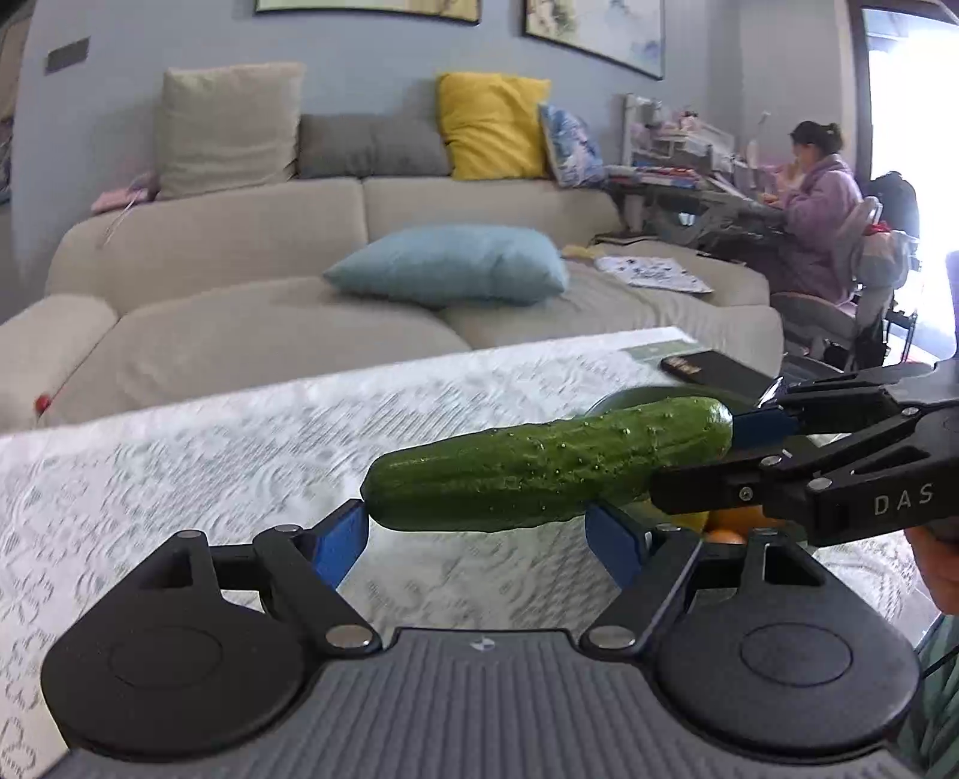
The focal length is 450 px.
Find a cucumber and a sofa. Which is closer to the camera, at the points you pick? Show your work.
Cucumber: at (539, 473), depth: about 14.9 cm
Sofa: at (251, 311), depth: about 73.5 cm
Depths: 14.9 < 73.5
Closer: cucumber
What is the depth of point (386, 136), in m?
1.182
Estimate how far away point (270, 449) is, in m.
0.390
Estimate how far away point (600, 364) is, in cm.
60.7
